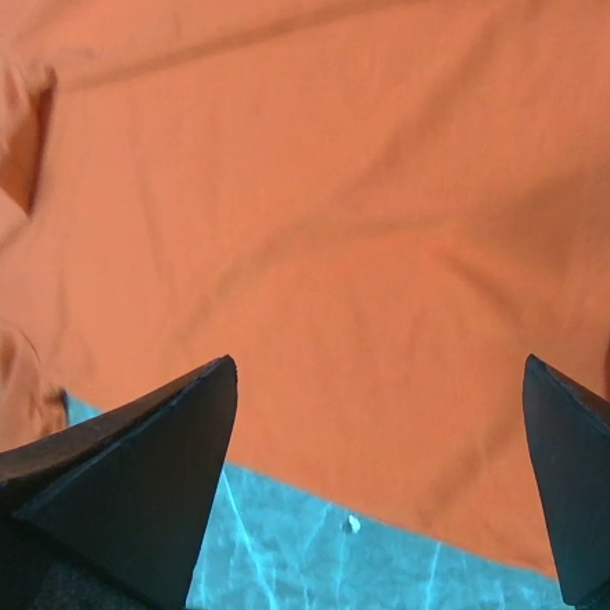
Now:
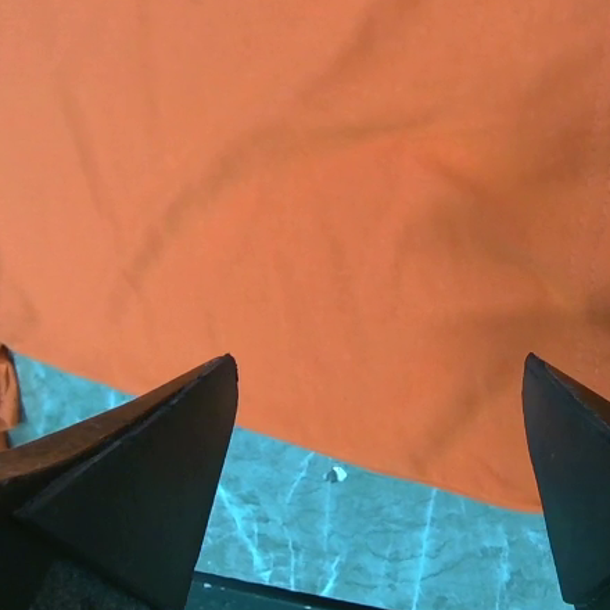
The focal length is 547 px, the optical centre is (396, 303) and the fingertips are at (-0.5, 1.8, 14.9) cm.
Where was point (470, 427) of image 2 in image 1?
[472, 485]
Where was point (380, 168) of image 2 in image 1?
[401, 257]
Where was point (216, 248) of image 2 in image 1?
[258, 316]
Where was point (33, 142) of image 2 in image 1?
[111, 217]
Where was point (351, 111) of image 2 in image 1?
[378, 210]
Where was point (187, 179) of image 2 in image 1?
[238, 256]
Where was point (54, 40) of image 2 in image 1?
[138, 137]
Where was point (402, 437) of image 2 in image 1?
[411, 491]
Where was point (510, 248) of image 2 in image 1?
[508, 329]
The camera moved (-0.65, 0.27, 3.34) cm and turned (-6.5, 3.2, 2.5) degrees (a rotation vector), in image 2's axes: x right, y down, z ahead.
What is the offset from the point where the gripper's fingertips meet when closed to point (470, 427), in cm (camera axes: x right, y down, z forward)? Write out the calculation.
In image 1: (472, 485)
Lens distortion: small
With the camera's turn undone = (472, 485) rotated by (6.5, -3.2, -2.5) degrees = (445, 415)
Disparity in x = 445 − 470 = -25 px
Pixels from centre = 445 − 396 = 49 px
Depth = (focal length × move right − pixels from centre × move ahead) ÷ disparity = (547 × (-0.65) − 49 × 3.34) ÷ (-25) = (-355.55 − 163.66) ÷ (-25) = -519.21 ÷ (-25) = 20.8 cm
Right of the camera = (x − centre x) × depth ÷ focal length = (470 − 396) × 20.8 ÷ 547 = 2.8 cm
Down from the camera = (y − centre y) × depth ÷ focal length = (427 − 303) × 20.8 ÷ 547 = 4.7 cm
From the fingertips = (right, down, depth) − fingertips = (2.8, 4.7, 20.8) − (-0.5, 1.8, 14.9) = (3.3, 2.9, 5.9) cm
Between the fingers? no
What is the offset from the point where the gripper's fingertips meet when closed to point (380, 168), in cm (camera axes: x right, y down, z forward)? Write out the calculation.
In image 1: (401, 257)
Lens distortion: small
With the camera's turn undone = (401, 257) rotated by (6.5, -3.2, -2.5) degrees = (367, 194)
Disparity in y = 194 − 168 = 26 px
Pixels from centre = 194 − 303 = -109 px
Depth = (focal length × move down − pixels from centre × move ahead) ÷ disparity = (547 × 0.27 − (-109) × 3.34) ÷ 26 = (147.69 − (-364.06)) ÷ 26 = 511.75 ÷ 26 = 19.7 cm
Right of the camera = (x − centre x) × depth ÷ focal length = (380 − 396) × 19.7 ÷ 547 = -0.6 cm
Down from the camera = (y − centre y) × depth ÷ focal length = (168 − 303) × 19.7 ÷ 547 = -4.9 cm
From the fingertips = (right, down, depth) − fingertips = (-0.6, -4.9, 19.7) − (-0.5, 1.8, 14.9) = (-0.1, -6.7, 4.8) cm
Between the fingers? no
